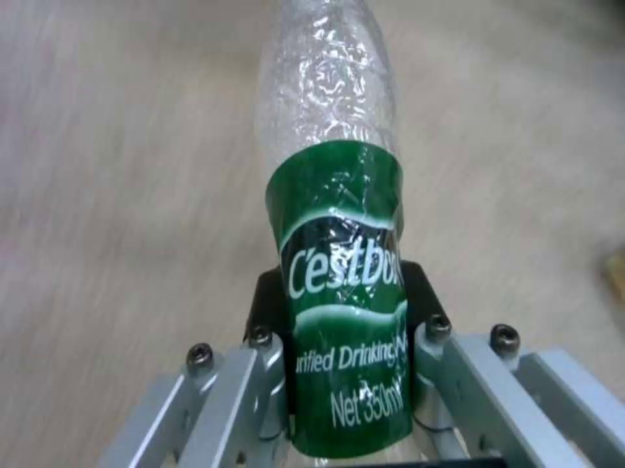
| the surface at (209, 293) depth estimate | 8.3 in |
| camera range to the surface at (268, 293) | 4.2 in |
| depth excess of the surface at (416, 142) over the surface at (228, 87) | 2.8 in |
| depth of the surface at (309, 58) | 4.4 in |
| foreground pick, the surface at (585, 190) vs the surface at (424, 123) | the surface at (424, 123) |
